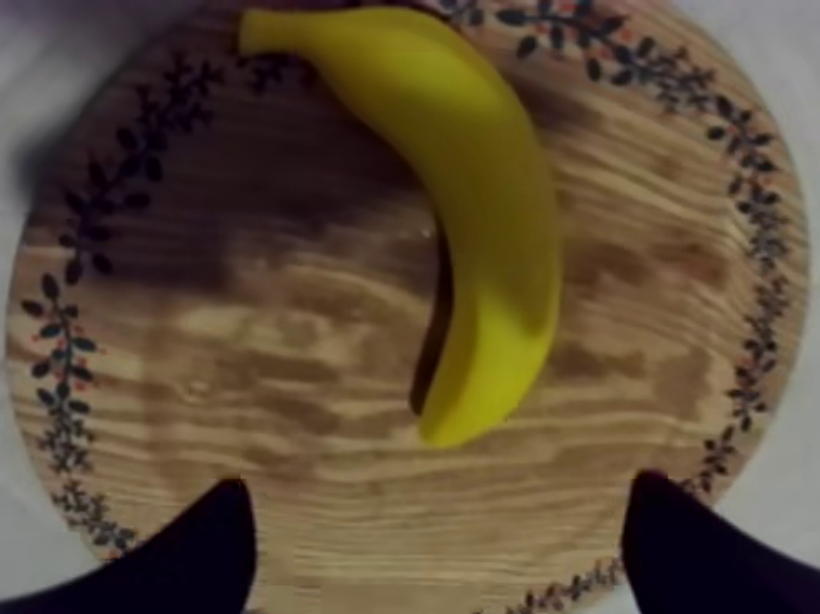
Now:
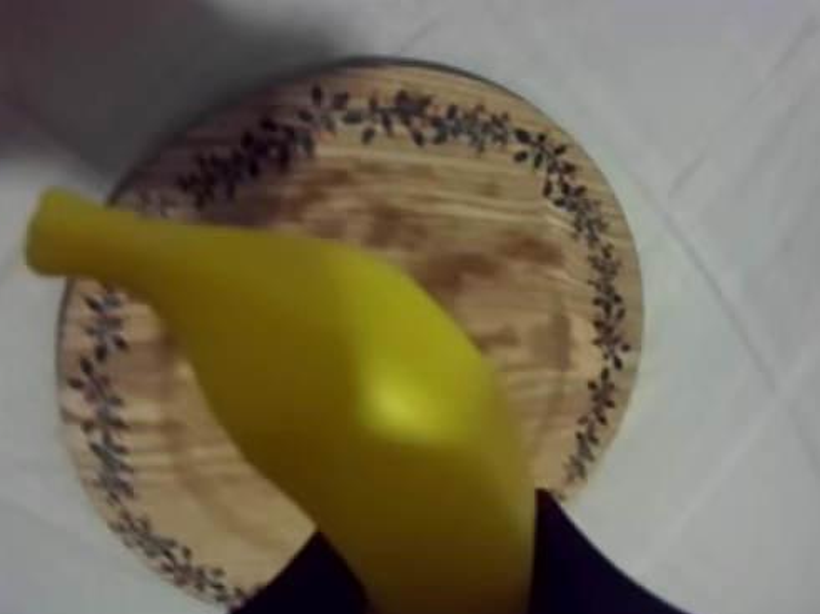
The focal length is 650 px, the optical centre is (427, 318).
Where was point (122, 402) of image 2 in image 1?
[92, 347]
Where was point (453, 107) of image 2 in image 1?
[648, 42]
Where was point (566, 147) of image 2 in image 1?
[770, 138]
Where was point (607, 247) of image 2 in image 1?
[779, 279]
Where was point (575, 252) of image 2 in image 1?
[743, 276]
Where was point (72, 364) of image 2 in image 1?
[32, 281]
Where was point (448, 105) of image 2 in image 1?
[642, 38]
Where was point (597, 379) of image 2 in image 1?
[717, 438]
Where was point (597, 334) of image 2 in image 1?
[735, 384]
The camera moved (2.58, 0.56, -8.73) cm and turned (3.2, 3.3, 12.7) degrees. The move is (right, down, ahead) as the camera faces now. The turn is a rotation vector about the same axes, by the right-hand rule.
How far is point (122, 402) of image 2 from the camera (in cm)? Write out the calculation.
Same point in image 1: (92, 347)
Lens distortion: too large to triangulate
Estimated depth ≈ 26.5 cm
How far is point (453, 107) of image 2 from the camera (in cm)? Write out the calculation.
Same point in image 1: (648, 42)
Lens distortion: too large to triangulate
Estimated depth ≈ 26.3 cm
